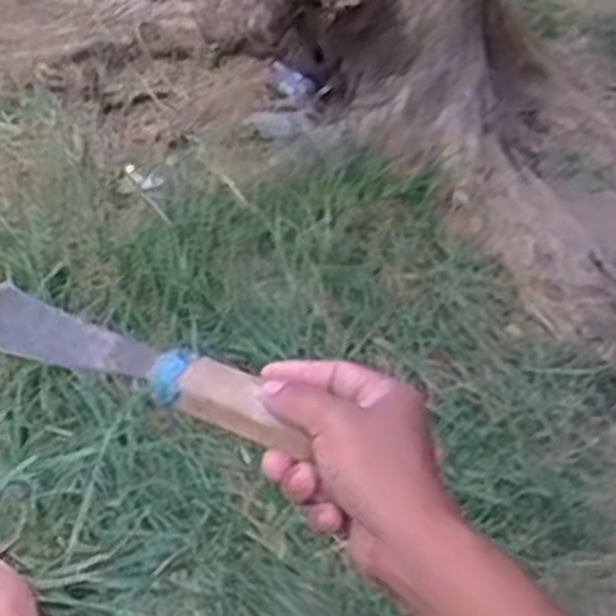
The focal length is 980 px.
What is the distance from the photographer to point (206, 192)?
173.5 cm

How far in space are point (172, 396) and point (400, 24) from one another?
1.52 m

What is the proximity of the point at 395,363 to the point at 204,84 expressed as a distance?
0.76m

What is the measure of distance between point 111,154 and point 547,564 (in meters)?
1.08

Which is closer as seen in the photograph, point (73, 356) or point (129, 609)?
point (73, 356)

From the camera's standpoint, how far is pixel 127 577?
135.2 cm

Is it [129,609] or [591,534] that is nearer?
[129,609]

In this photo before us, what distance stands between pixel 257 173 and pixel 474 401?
57.0 centimetres

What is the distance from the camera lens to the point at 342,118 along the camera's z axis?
1.93 metres

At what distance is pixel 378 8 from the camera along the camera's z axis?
184.5cm

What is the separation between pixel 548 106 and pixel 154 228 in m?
0.99

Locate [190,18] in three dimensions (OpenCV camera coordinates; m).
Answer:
(-0.254, -0.625, 2.098)

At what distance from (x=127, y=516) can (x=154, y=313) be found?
366mm

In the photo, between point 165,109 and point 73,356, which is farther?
point 165,109

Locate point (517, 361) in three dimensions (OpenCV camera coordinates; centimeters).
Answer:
(37.5, 9.4, 175.8)

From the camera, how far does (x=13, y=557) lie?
1324mm

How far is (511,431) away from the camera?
1.65 metres

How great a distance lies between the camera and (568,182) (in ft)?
7.10

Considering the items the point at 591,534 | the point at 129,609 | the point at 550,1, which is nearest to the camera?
the point at 129,609

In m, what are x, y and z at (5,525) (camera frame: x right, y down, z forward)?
(-0.419, 0.301, 1.359)

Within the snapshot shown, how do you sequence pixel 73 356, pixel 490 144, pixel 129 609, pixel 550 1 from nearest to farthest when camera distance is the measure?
pixel 73 356 → pixel 129 609 → pixel 490 144 → pixel 550 1

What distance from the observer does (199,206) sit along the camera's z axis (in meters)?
1.72

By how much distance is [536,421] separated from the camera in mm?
1681
